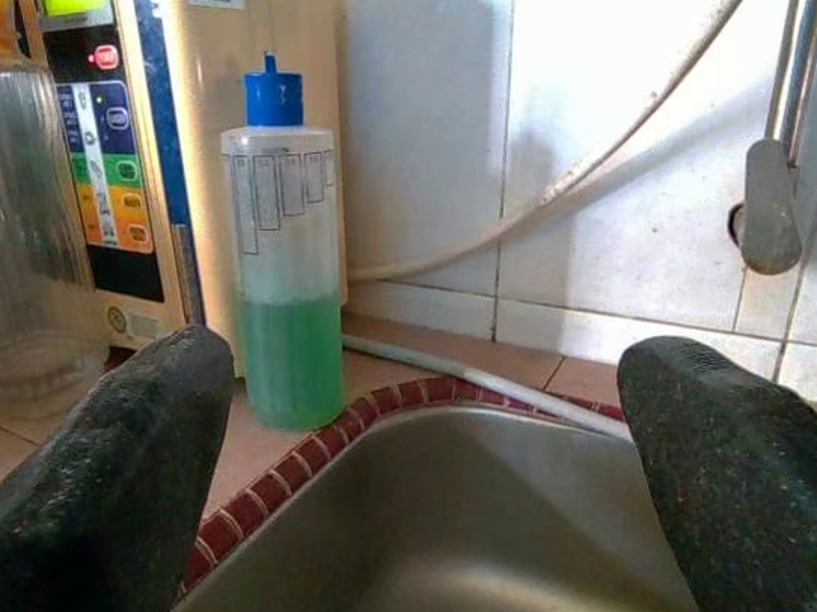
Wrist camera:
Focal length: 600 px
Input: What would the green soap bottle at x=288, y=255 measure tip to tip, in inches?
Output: 8.3 inches, roughly.
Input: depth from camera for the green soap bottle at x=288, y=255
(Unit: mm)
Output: Close to 323 millimetres.
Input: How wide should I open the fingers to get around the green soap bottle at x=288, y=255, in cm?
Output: About 5.8 centimetres across.
